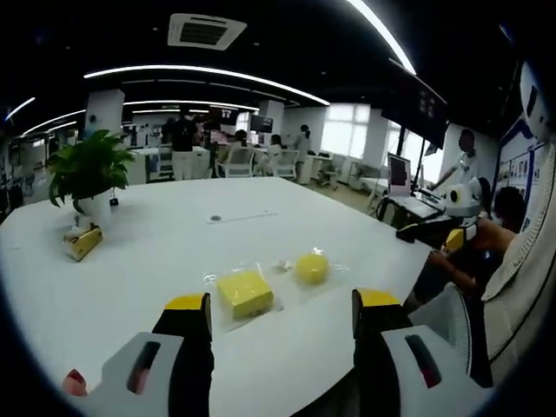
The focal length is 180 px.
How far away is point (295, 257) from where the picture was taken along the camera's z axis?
1.589ft

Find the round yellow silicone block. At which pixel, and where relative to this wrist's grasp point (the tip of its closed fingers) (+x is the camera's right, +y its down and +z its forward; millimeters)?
(311, 268), offset (69, 84, 267)

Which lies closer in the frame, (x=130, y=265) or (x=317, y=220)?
(x=130, y=265)

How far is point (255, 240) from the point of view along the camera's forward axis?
54.4 cm

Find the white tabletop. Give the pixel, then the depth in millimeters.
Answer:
(156, 261), 364 millimeters

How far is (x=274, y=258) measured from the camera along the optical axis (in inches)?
18.48

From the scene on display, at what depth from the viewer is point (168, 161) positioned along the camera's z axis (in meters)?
2.56

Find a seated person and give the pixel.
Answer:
(486, 239)

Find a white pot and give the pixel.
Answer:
[96, 208]

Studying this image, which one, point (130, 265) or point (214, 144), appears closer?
point (130, 265)

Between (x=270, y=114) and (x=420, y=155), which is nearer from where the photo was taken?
(x=420, y=155)

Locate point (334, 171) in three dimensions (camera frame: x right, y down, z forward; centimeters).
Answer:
(148.2, -102.8, 490.8)

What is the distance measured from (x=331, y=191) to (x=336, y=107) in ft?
9.83

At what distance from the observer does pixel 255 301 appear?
294mm

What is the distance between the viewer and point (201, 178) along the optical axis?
10.107ft

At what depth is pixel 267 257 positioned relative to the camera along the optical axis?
1.537ft

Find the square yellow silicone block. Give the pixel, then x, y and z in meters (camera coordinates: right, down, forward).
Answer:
(244,292), at (-0.065, 0.148, 0.297)

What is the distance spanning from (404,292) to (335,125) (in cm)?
594.7

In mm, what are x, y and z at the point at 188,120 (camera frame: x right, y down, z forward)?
(-1444, -1376, 2374)

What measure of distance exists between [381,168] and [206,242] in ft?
15.89

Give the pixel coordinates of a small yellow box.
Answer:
[84, 242]

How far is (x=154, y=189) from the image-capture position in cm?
81.6

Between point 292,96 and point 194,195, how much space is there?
628.7 cm
